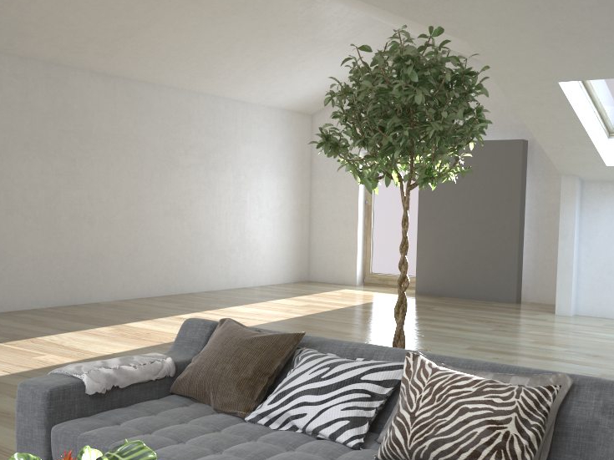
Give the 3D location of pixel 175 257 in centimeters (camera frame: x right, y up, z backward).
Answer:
(-177, -38, -1029)

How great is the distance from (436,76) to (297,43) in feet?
23.3

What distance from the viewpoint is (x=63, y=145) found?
895 cm

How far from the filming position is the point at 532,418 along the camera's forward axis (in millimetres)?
2142

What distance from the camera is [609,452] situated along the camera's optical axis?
222cm

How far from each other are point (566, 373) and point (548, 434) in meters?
0.26

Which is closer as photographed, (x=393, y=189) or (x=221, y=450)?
(x=221, y=450)

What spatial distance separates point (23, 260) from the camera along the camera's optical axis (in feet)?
28.2

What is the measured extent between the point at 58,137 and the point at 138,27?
1578 millimetres

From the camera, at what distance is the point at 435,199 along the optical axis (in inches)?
421

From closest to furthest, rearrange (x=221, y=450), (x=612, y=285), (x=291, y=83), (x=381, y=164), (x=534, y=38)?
(x=221, y=450), (x=381, y=164), (x=534, y=38), (x=612, y=285), (x=291, y=83)

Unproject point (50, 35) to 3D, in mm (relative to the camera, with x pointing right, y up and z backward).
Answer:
(-2669, 2035, -8250)

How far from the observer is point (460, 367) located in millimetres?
2649

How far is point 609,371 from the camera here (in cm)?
560

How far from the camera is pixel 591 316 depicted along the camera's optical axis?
8705 mm

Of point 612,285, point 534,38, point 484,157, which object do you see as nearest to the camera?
point 534,38

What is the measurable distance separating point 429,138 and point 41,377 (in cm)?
178

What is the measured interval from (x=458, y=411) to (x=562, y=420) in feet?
1.32

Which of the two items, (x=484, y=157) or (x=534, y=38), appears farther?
(x=484, y=157)

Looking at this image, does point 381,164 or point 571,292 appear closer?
point 381,164

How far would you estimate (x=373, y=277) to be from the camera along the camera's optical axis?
12.0 m

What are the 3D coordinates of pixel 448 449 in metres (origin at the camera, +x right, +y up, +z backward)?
(0.42, -0.66, -2.17)

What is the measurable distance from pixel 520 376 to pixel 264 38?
7.75m
